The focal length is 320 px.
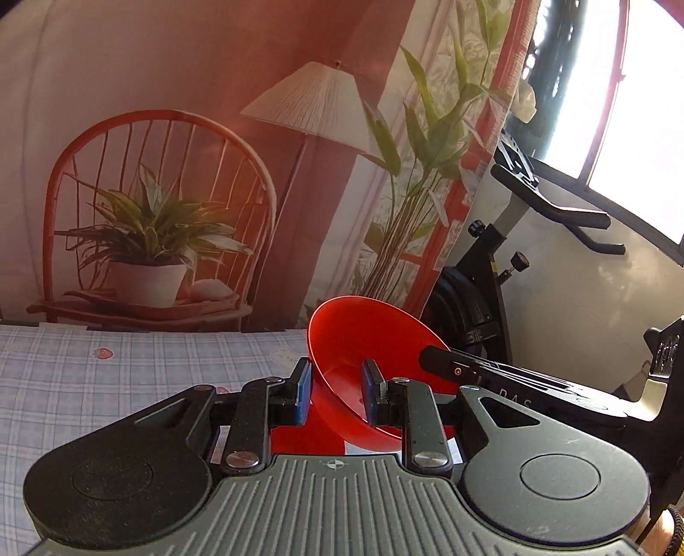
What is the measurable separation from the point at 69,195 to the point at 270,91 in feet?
1.084

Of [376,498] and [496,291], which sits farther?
[496,291]

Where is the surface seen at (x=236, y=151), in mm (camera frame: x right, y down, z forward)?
(-145, -197, 422)

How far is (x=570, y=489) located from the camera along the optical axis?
40mm

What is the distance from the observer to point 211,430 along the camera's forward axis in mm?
81

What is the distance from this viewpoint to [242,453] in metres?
0.061

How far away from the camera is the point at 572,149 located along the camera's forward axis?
883 millimetres

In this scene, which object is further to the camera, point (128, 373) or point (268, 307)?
point (268, 307)

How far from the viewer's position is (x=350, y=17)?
1.175 ft

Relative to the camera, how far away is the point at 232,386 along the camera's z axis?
1.270 feet

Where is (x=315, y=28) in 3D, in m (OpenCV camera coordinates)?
(-0.030, -0.374, 0.352)

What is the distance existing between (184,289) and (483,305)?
71.8 centimetres

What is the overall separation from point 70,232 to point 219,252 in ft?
0.844

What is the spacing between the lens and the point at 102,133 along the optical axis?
0.306m

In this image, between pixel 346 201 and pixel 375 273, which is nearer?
pixel 346 201

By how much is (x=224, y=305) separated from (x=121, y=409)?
1.008 feet

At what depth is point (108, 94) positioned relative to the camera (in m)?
0.280

